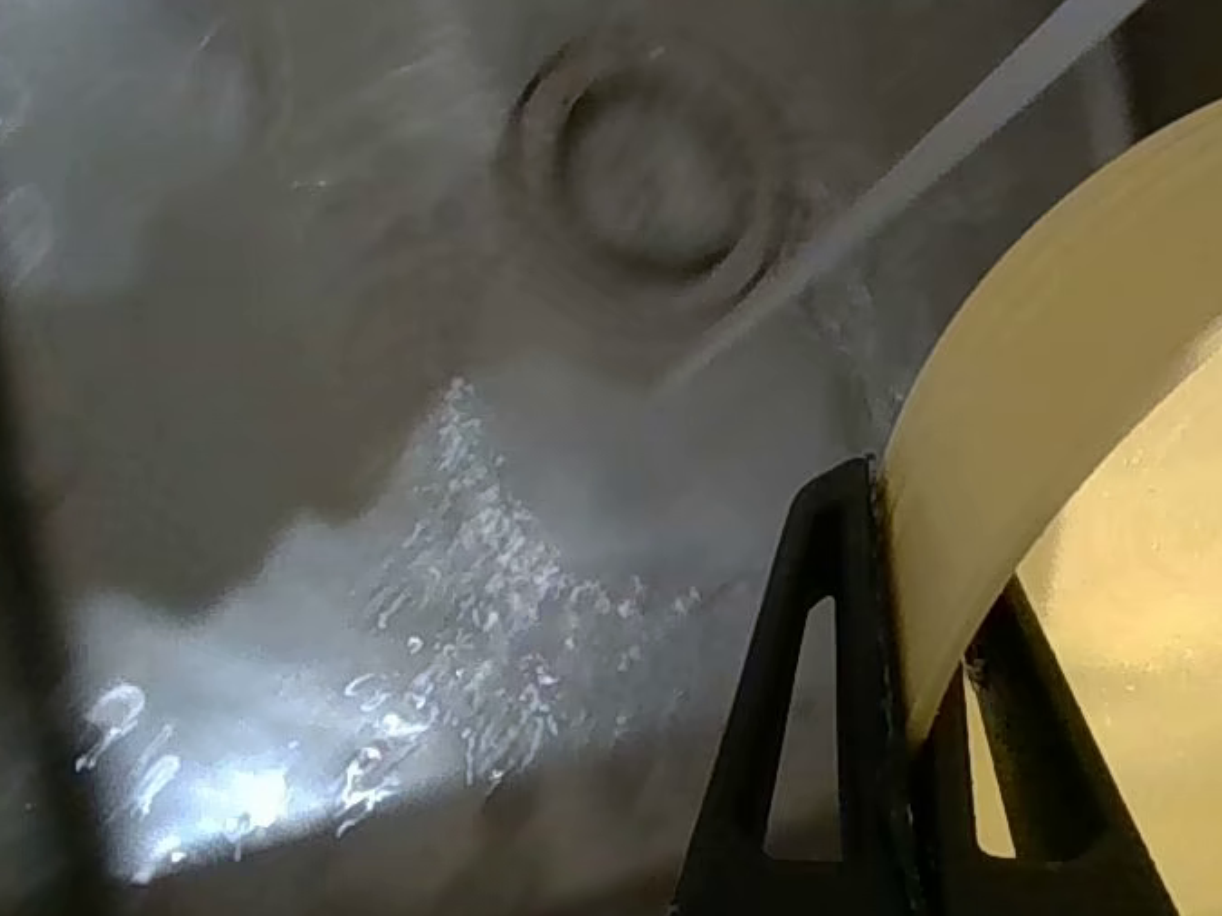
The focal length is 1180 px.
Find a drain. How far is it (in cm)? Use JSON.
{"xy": [643, 156], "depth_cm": 47.7}
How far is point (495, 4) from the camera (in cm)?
45.1
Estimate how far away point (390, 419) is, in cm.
43.1
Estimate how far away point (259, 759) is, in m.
0.403
